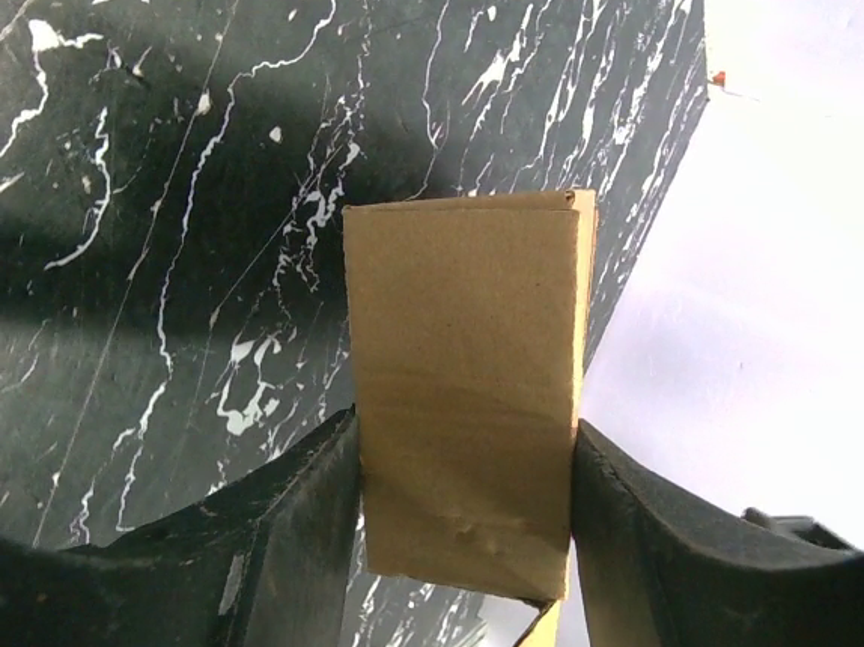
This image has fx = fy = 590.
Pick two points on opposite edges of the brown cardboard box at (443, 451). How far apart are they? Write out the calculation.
Actual span ≈ 4.8 cm
Opposite edges: (362, 451), (572, 451)
Apparent span = 572 − 362 = 210 px
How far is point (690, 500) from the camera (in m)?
0.090
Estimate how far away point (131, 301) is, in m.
0.162
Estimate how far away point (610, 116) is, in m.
0.423
